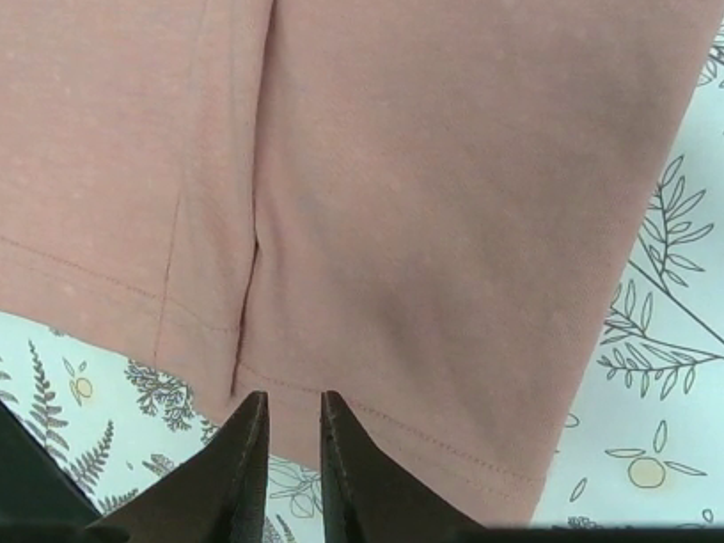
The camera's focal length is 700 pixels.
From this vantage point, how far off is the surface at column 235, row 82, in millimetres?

Approximately 199 mm.

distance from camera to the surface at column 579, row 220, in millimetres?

Approximately 177 mm.

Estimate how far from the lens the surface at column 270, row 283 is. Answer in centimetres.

Approximately 20.9 cm.

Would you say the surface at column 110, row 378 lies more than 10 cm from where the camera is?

Yes.

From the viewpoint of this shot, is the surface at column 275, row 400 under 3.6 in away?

No.

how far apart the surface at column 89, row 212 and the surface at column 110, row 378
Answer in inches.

Approximately 2.4 in.

